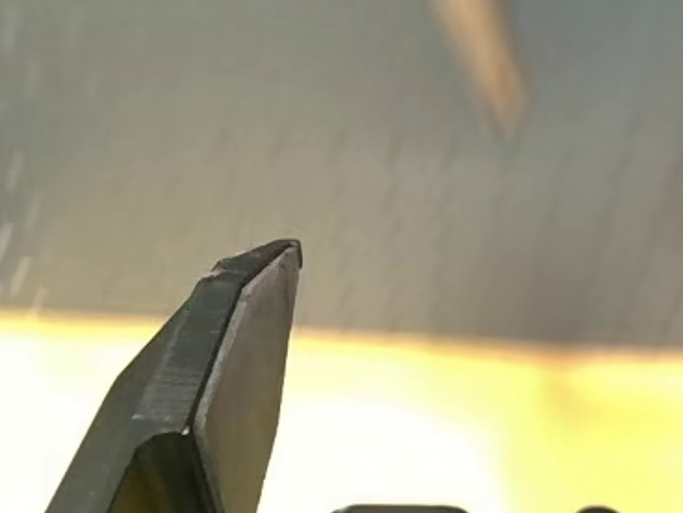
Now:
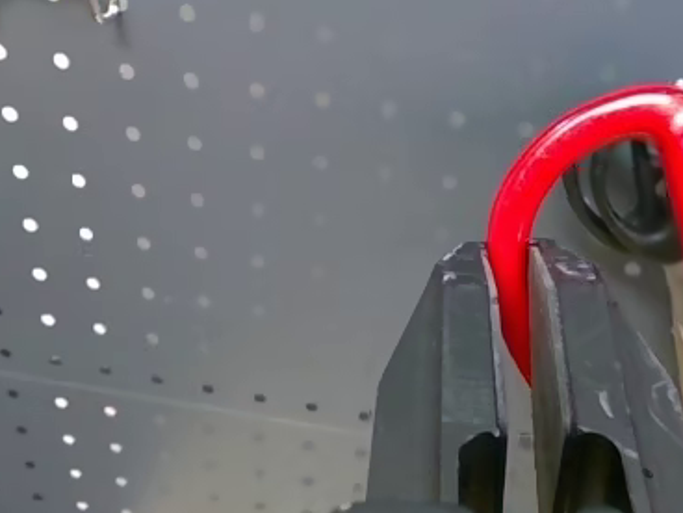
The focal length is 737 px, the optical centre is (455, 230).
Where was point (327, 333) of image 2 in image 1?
[89, 36]
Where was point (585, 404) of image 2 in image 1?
on the gripper
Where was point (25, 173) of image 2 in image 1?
out of view
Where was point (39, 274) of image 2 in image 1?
out of view
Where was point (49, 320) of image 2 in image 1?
out of view
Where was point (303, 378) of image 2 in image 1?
[84, 92]
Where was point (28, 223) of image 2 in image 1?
out of view
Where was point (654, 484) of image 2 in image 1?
on the gripper
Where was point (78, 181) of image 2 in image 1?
out of view
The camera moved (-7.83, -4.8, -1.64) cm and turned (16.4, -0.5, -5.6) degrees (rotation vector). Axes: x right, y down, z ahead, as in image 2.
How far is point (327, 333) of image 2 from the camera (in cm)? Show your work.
Same point in image 1: (89, 36)
Lens distortion: small
With the camera's turn undone = (89, 36) rotated by (-16.4, 0.5, 5.6) degrees = (121, 219)
Parallax in x = 121 - 327 = -206 px
Pixels from centre = 121 - 455 = -334 px
Depth = (focal length · move right - pixels from centre · move ahead) / parallax = (737 · (-7.83) - (-334) · (-1.64)) / (-206) = (-5770.71 - 547.76) / (-206) = -6318.47 / (-206) = 30.7 cm
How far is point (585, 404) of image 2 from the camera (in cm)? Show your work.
Same point in image 1: it moves with the camera, so can't triangulate
Depth by eye ≈ 8.2 cm
